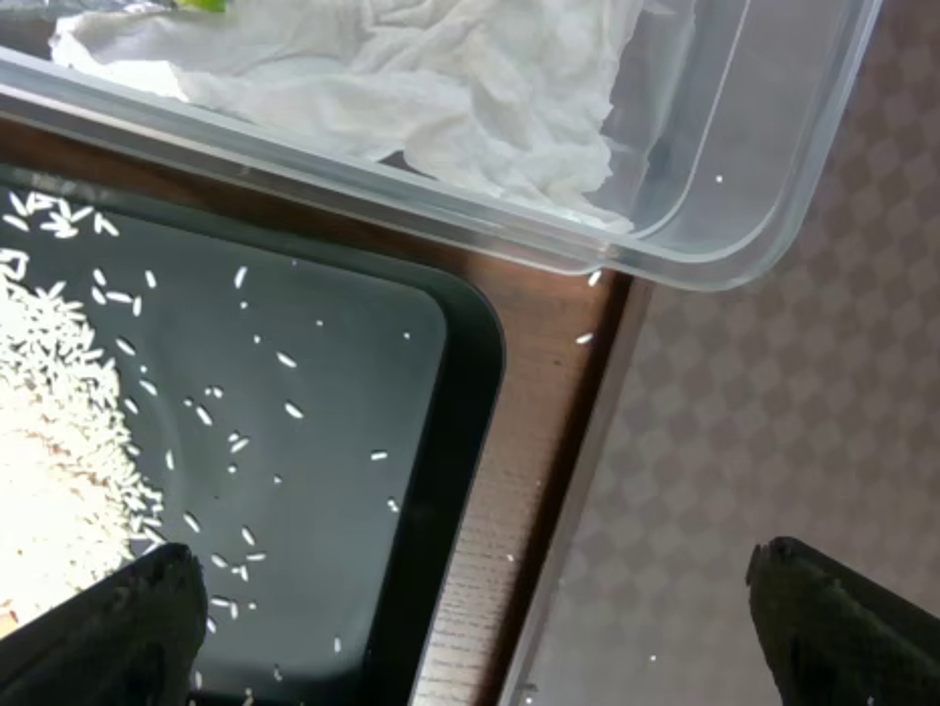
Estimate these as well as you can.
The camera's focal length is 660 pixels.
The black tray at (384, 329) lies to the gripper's left.
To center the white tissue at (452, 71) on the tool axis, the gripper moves 5 mm to the left and 60 mm up.
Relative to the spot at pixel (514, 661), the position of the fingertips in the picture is higher.
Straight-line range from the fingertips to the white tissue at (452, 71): 151 mm.
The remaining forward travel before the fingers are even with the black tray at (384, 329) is 126 mm.
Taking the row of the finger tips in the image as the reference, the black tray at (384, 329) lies above it.
